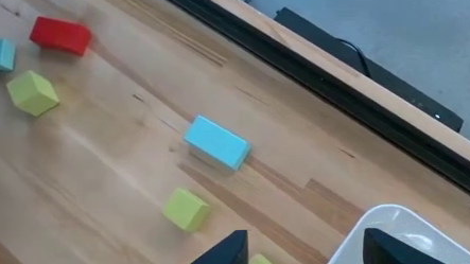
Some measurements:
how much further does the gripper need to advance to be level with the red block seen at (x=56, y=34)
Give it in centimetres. Close to 32.8 centimetres.
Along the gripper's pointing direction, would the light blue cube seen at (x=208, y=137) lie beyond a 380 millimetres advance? Nope.
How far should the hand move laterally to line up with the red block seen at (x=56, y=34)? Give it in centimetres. About 26.4 centimetres left.
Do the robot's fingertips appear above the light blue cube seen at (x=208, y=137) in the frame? Nope.
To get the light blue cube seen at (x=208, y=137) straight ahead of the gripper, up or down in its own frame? The gripper should go down.
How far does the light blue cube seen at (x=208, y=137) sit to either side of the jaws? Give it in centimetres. Should be 8.0 centimetres left.
